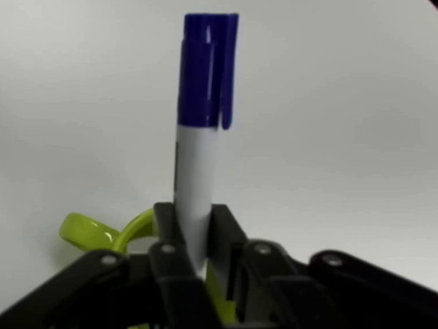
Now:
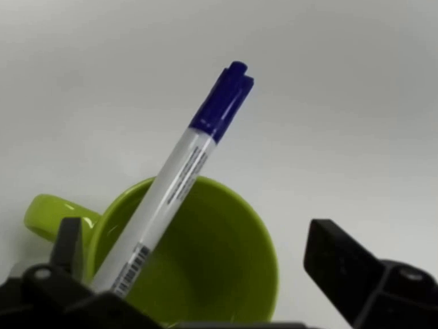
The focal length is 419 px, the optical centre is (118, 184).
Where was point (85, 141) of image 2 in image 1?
[107, 168]
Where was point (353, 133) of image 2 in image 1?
[344, 159]
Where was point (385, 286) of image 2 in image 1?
on the gripper
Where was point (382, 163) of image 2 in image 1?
[370, 186]
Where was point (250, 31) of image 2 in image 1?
[252, 70]
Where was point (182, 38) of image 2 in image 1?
hidden
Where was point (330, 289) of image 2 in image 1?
on the gripper
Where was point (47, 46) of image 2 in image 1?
[75, 87]
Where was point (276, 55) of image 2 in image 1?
[275, 90]
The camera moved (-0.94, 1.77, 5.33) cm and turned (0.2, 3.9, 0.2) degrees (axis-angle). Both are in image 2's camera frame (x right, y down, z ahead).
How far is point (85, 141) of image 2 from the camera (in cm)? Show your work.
Same point in image 1: (107, 168)
Lens distortion: small
Corrected for the turn = (107, 168) rotated by (-0.2, -3.9, -0.2) degrees = (78, 169)
Disparity in y = 169 − 141 = 28 px
Pixels from centre = 169 − 184 = -15 px
Depth = (focal length × move down − pixels from centre × move ahead) ÷ disparity = (419 × 1.77 − (-15) × 5.33) ÷ 28 = (741.63 − (-79.95)) ÷ 28 = 821.58 ÷ 28 = 29.3 cm
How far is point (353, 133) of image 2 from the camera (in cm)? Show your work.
Same point in image 1: (344, 159)
Lens distortion: small
Corrected for the turn = (344, 159) rotated by (-0.2, -3.9, -0.2) degrees = (308, 161)
Disparity in x = 308 − 353 = -45 px
Pixels from centre = 308 − 118 = 190 px
Depth = (focal length × move right − pixels from centre × move ahead) ÷ disparity = (419 × (-0.94) − 190 × 5.33) ÷ (-45) = (-393.86 − 1012.7) ÷ (-45) = -1406.56 ÷ (-45) = 31.3 cm
